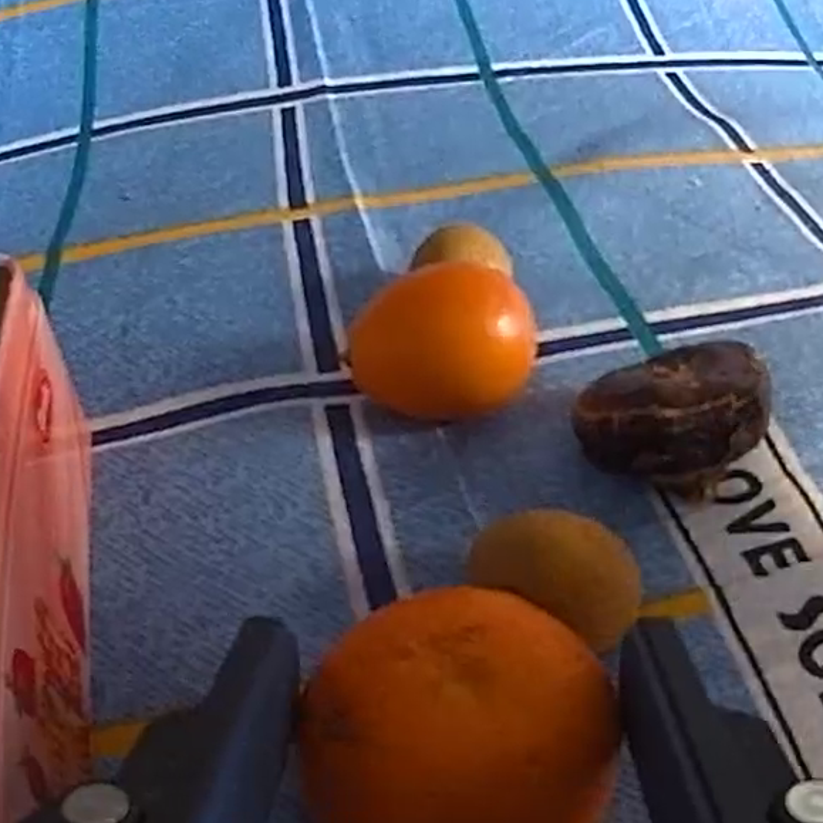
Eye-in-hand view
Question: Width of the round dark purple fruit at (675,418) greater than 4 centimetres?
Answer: No.

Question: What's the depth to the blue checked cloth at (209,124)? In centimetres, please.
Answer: 29.5 centimetres.

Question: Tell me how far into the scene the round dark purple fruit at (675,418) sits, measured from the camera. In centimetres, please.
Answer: 15.8 centimetres.

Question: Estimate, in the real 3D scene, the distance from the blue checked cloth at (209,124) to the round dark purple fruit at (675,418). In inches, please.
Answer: 8.6 inches.

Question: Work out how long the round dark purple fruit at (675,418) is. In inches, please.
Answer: 1.5 inches.

